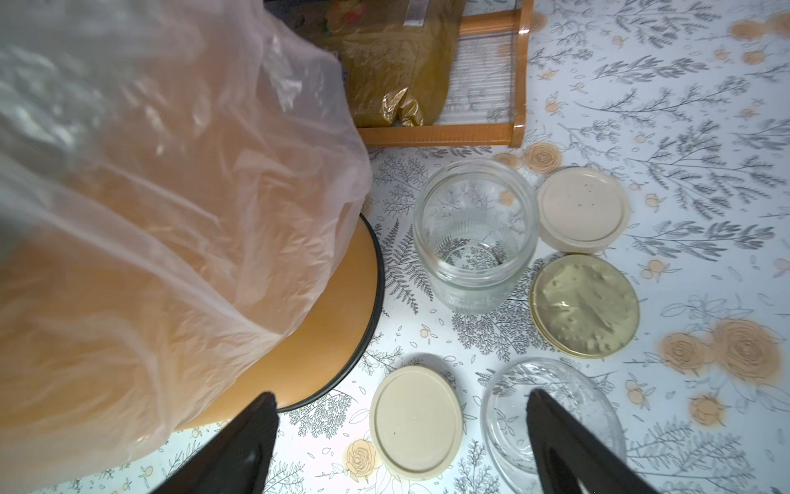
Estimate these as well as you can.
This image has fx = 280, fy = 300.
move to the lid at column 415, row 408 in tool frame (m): 0.01 right, 0.13 down, 0.09 forward
